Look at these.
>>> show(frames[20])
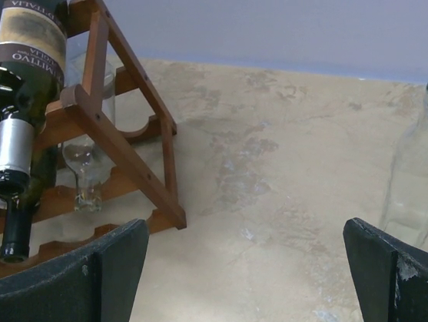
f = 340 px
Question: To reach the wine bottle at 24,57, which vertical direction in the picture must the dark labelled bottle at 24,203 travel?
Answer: up

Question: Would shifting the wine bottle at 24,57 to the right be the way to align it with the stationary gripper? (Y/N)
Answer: Y

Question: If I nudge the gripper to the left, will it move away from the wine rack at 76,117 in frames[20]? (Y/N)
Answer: N

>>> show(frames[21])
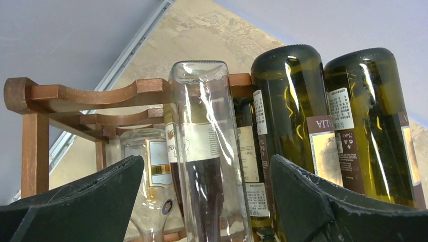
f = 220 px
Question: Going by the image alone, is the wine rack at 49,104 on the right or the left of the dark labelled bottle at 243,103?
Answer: left

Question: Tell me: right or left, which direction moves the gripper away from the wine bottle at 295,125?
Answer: left

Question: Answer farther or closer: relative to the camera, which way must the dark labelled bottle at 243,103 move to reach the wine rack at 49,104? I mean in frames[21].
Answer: closer

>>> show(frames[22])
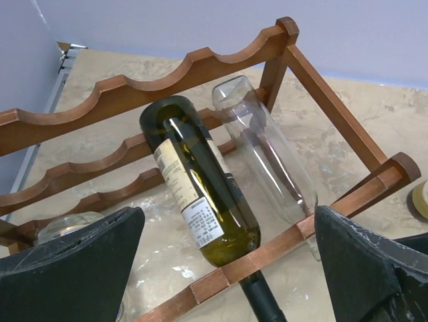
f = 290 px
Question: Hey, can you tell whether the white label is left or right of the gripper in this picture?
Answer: left

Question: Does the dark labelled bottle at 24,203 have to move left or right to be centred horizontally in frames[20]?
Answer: right

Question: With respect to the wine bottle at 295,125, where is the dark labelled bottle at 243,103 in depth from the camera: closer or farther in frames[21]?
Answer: farther

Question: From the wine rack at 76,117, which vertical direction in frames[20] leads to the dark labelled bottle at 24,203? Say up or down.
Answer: down

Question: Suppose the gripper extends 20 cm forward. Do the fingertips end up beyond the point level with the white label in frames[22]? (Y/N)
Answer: Y

